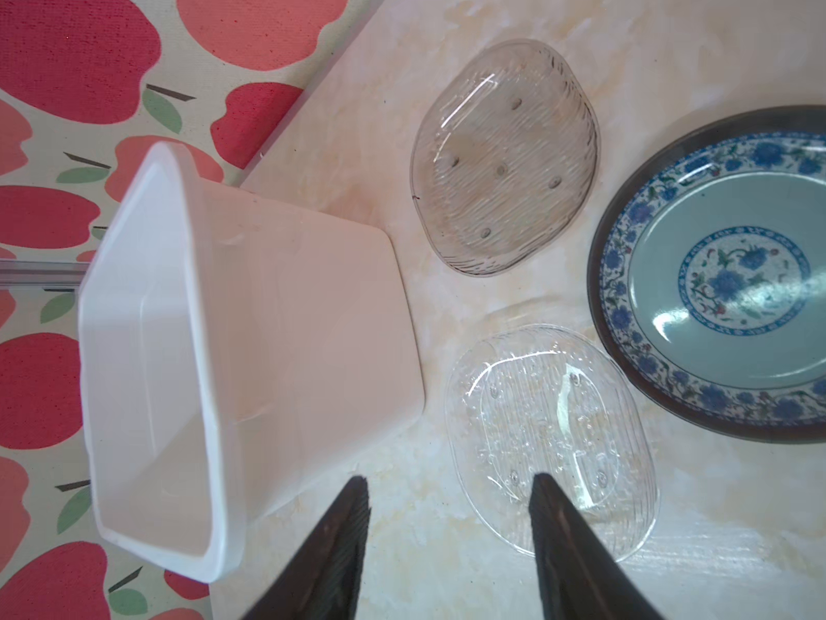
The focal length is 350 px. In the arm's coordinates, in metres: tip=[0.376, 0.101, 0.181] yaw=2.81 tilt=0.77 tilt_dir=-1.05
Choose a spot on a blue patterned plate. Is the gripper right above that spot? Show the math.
Blue patterned plate: pixel (769, 275)
Going straight down, the gripper lands at: (595, 385)
Error right in the picture: about 0.084 m
Error up in the picture: about 0.065 m
Picture right, in the arm's axes = (cos(yaw), sin(yaw)) = (cos(2.81), sin(2.81)) = (-0.946, 0.326)
Picture up, in the arm's axes = (-sin(yaw), cos(yaw)) = (-0.326, -0.946)
Move = error right * picture right + error up * picture up = 0.084 * (-0.946, 0.326) + 0.065 * (-0.326, -0.946) = (-0.101, -0.034) m
Target = tip + move = (0.376, 0.101) + (-0.101, -0.034) = (0.275, 0.067) m
Length of the move = sqrt((-0.101)^2 + (-0.034)^2) = 0.107 m
Lined up (within 0.02 m)? 0.107 >= 0.02, so no
